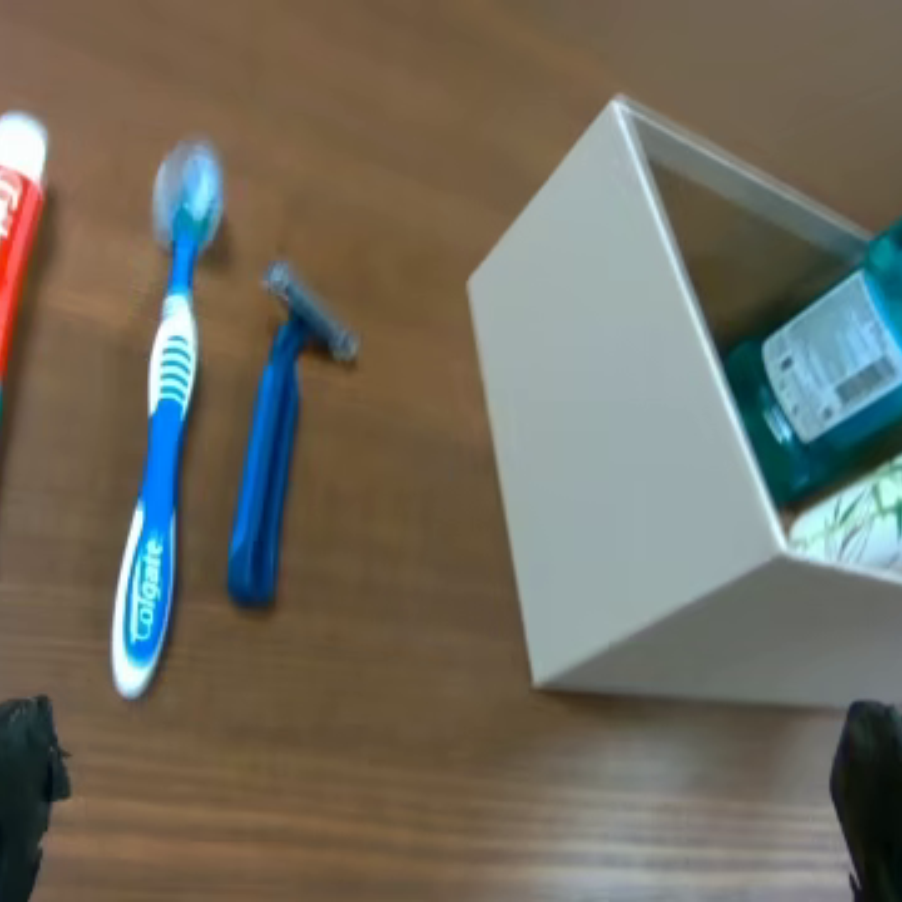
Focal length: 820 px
Question: After the gripper moves 0.2 metres in its pointing direction, are the fingertips short of the point level with the teal mouthwash bottle?
Answer: yes

Question: Without moving the teal mouthwash bottle, would the gripper need to be moved left to get in line with it?
Answer: no

